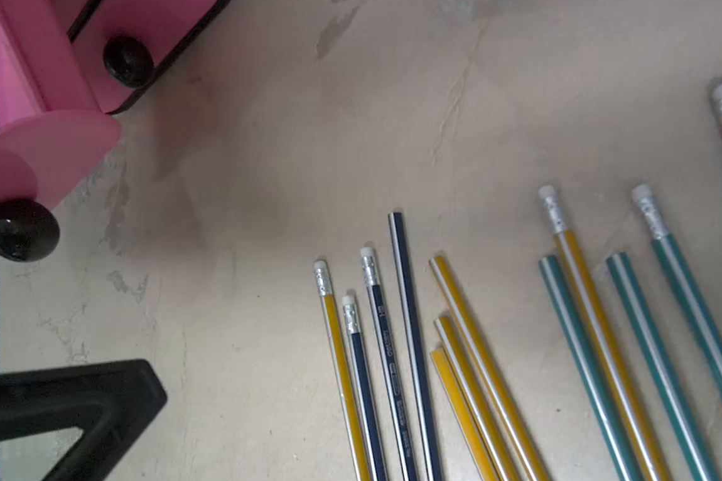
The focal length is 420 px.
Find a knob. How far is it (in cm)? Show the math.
Location: (18, 222)
Endpoints: (21, 199), (21, 261)
Size in pixels = 261 - 199 = 62 px
True size ~ 2.9 cm
Distance = focal length * true size / size in pixels = 420 * 2.9 / 62 = 19.6 cm
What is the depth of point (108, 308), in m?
0.38
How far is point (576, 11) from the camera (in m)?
0.17
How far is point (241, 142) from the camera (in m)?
0.28
